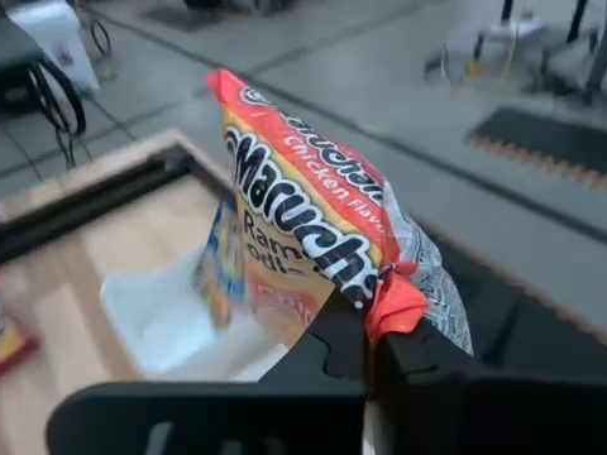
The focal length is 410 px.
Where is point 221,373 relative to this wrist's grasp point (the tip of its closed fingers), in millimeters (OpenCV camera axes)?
(-88, 115, 267)

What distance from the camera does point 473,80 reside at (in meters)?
2.734

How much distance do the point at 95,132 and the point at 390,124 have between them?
6.392 ft

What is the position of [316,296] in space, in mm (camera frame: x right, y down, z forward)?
(4, 19, 114)

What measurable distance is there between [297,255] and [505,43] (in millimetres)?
3684

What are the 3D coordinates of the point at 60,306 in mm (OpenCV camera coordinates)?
(-295, 96, 500)

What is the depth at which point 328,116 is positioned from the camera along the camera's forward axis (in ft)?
8.528

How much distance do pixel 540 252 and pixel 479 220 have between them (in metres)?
0.274

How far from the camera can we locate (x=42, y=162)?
100.90 inches

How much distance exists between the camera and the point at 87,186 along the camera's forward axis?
2.211 feet

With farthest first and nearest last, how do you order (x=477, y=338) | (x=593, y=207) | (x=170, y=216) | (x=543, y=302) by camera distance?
(x=593, y=207) → (x=543, y=302) → (x=477, y=338) → (x=170, y=216)

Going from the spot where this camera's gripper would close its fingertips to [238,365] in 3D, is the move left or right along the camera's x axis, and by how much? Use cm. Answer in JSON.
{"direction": "left", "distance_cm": 7.5}

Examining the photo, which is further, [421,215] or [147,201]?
[421,215]

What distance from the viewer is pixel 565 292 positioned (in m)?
1.415

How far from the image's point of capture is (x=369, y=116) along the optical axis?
99.98 inches

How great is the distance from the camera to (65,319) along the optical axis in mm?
484

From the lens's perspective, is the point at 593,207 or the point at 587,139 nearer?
the point at 593,207

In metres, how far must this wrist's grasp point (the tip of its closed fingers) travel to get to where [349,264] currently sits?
0.018

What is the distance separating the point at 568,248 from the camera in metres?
1.563

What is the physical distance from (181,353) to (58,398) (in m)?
0.126

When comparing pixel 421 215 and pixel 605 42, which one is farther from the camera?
pixel 605 42

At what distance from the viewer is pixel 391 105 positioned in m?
2.610

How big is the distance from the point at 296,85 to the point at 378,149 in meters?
1.091

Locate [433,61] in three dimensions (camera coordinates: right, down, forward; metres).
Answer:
(0.961, -1.230, 2.993)

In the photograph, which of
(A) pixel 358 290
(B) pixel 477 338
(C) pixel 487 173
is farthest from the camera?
(C) pixel 487 173

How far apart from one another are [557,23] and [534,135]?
1.696 m

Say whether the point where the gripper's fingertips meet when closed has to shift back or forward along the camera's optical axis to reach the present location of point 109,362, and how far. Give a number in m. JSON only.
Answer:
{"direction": "forward", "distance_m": 0.324}
